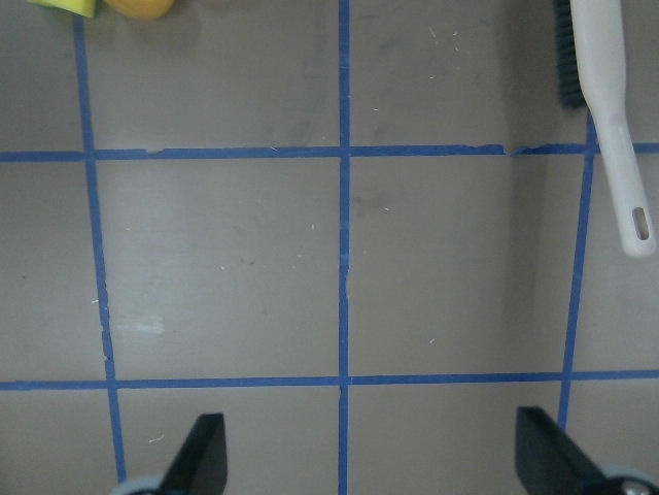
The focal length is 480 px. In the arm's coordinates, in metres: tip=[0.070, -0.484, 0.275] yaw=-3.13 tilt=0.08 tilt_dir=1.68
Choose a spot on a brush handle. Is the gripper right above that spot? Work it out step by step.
Brush handle: at (595, 18)
Spot straight below the gripper: (343, 249)
Error right in the image ≈ 0.203 m
Error up in the image ≈ 0.195 m
Image right, in the arm's axes = (cos(yaw), sin(yaw)) = (cos(-3.13), sin(-3.13)) = (-1.000, -0.012)
Image up, in the arm's axes = (-sin(yaw), cos(yaw)) = (0.012, -1.000)
Move = error right * image right + error up * image up = 0.203 * (-1.000, -0.012) + 0.195 * (0.012, -1.000) = (-0.201, -0.197) m
Goal = tip + move = (0.070, -0.484) + (-0.201, -0.197) = (-0.131, -0.681) m
Distance to move = sqrt((-0.201)^2 + (-0.197)^2) = 0.281 m
Lined up (within 0.02 m)? 0.281 >= 0.02, so no
